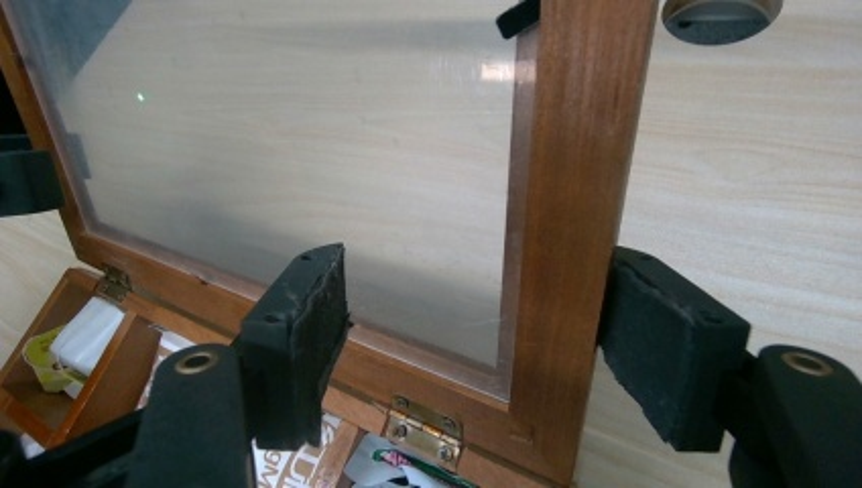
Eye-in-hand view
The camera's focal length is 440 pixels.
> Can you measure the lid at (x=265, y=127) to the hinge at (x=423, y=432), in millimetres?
243
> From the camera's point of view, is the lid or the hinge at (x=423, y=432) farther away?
lid
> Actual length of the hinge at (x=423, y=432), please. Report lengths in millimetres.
24
